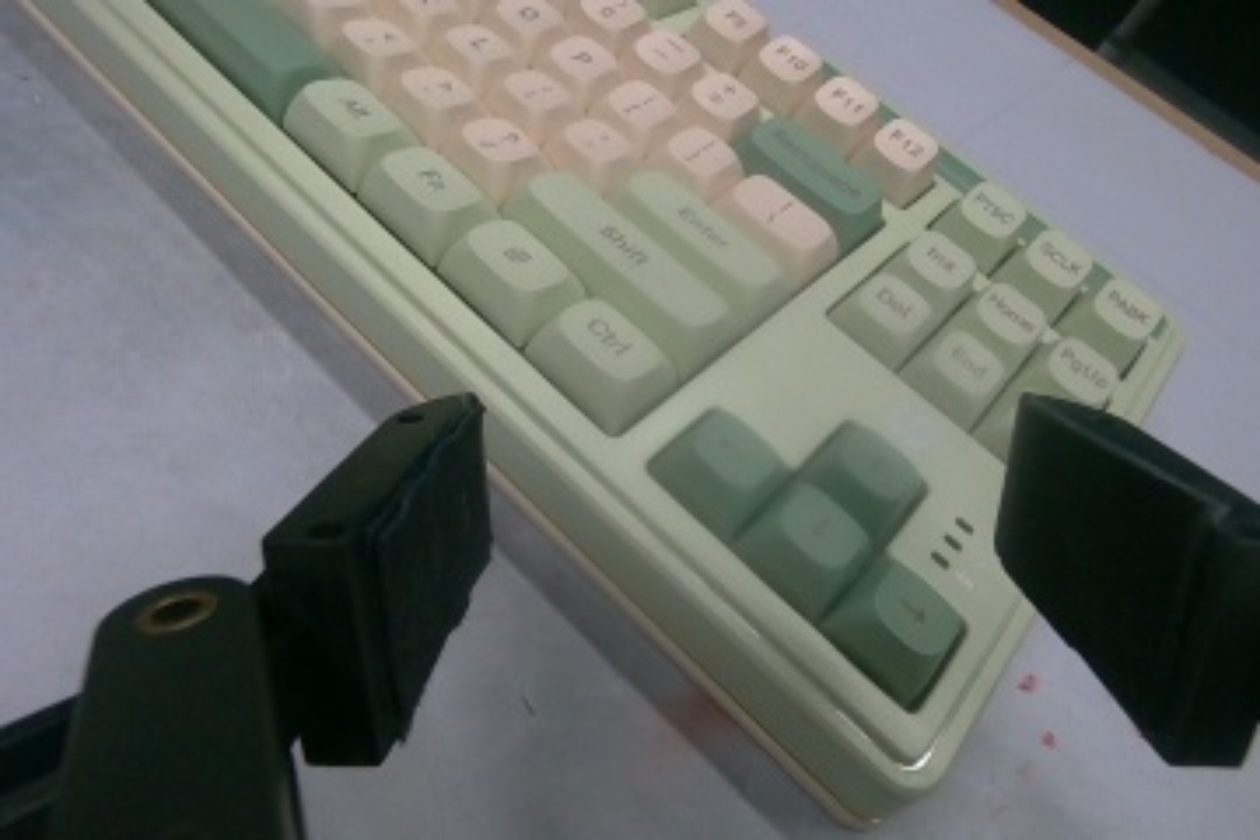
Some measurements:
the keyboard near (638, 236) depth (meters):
0.15
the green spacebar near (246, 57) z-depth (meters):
0.15
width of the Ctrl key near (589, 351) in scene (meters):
0.02
